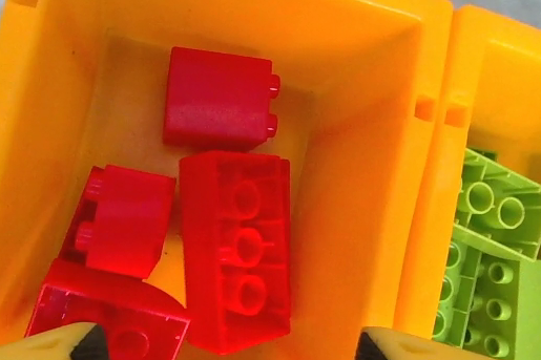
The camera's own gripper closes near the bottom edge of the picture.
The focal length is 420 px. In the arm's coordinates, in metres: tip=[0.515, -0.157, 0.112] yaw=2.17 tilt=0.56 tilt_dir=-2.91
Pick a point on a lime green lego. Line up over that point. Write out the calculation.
Lime green lego: at (503, 209)
Where the gripper would land: (199, 303)
Offset right in the picture ~ 0.131 m
Offset up in the picture ~ 0.033 m
Picture right, in the arm's axes = (cos(yaw), sin(yaw)) = (cos(2.17), sin(2.17)) = (-0.564, 0.826)
Picture up, in the arm's axes = (-sin(yaw), cos(yaw)) = (-0.826, -0.564)
Move = offset right * picture right + offset up * picture up = 0.131 * (-0.564, 0.826) + 0.033 * (-0.826, -0.564) = (-0.101, 0.090) m
New position = tip + move = (0.515, -0.157) + (-0.101, 0.090) = (0.414, -0.067) m
Distance to move = sqrt((-0.101)**2 + 0.090**2) = 0.135 m
Already lined up (within 0.02 m)? 0.135 >= 0.02, so no
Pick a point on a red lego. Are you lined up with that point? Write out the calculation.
Red lego: at (221, 93)
Where the gripper would land: (199, 303)
Offset right in the picture ~ 0.009 m
Offset up in the picture ~ 0.075 m
Picture right, in the arm's axes = (cos(yaw), sin(yaw)) = (cos(2.17), sin(2.17)) = (-0.564, 0.826)
Picture up, in the arm's axes = (-sin(yaw), cos(yaw)) = (-0.826, -0.564)
Move = offset right * picture right + offset up * picture up = 0.009 * (-0.564, 0.826) + 0.075 * (-0.826, -0.564) = (-0.067, -0.035) m
New position = tip + move = (0.515, -0.157) + (-0.067, -0.035) = (0.448, -0.192) m
Distance to move = sqrt((-0.067)**2 + (-0.035)**2) = 0.076 m
Lined up (within 0.02 m)? 0.076 >= 0.02, so no
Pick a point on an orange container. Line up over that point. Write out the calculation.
Orange container: at (98, 9)
Where the gripper would land: (199, 303)
Offset right in the picture ~ -0.037 m
Offset up in the picture ~ 0.105 m
Picture right, in the arm's axes = (cos(yaw), sin(yaw)) = (cos(2.17), sin(2.17)) = (-0.564, 0.826)
Picture up, in the arm's axes = (-sin(yaw), cos(yaw)) = (-0.826, -0.564)
Move = offset right * picture right + offset up * picture up = -0.037 * (-0.564, 0.826) + 0.105 * (-0.826, -0.564) = (-0.066, -0.090) m
New position = tip + move = (0.515, -0.157) + (-0.066, -0.090) = (0.449, -0.247) m
Distance to move = sqrt((-0.066)**2 + (-0.090)**2) = 0.112 m
Already lined up (within 0.02 m)? 0.112 >= 0.02, so no
